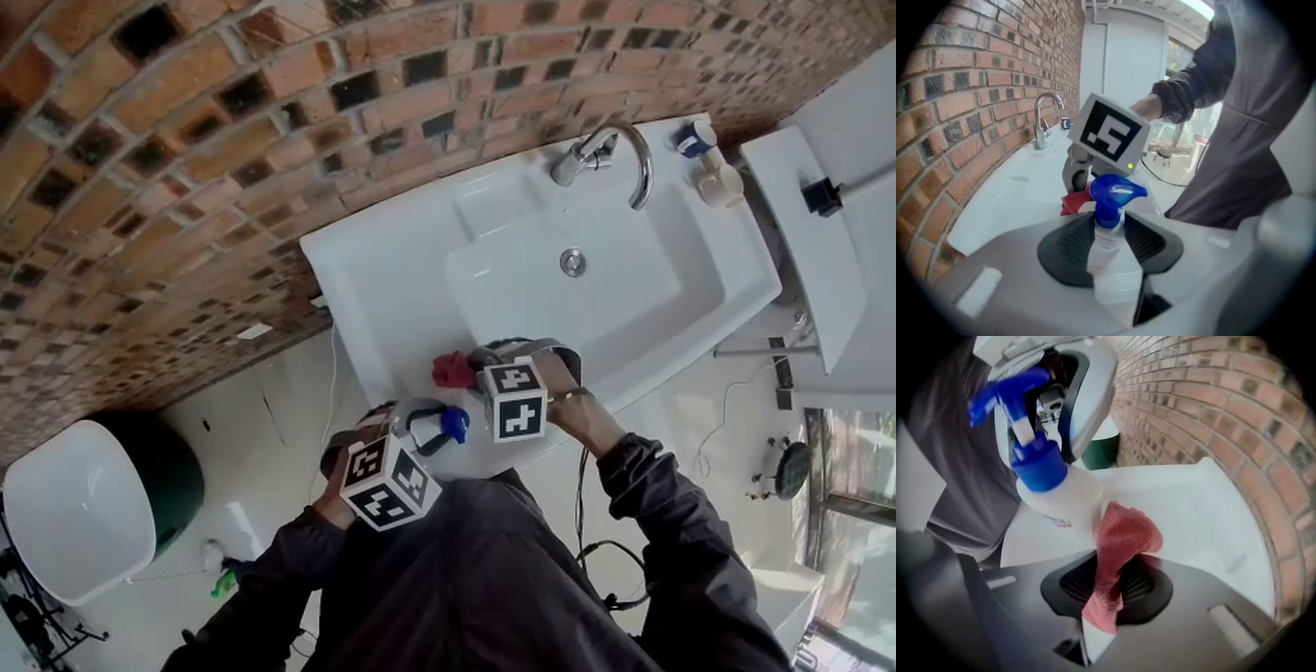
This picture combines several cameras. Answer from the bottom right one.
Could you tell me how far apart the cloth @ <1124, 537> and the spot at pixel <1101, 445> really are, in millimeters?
1194 millimeters

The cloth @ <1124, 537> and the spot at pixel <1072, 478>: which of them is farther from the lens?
The cloth @ <1124, 537>

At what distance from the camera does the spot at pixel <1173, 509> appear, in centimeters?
18.0 centimeters

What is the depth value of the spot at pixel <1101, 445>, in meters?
1.057 meters

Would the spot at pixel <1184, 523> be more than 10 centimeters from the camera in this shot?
Yes

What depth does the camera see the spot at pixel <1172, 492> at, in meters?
0.201 meters

